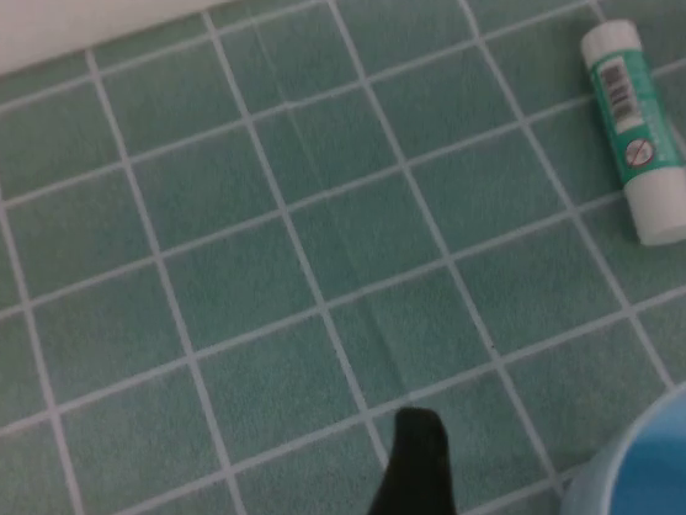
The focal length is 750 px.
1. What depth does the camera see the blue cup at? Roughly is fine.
25 centimeters
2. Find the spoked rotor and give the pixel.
I don't see the spoked rotor anywhere in the frame.
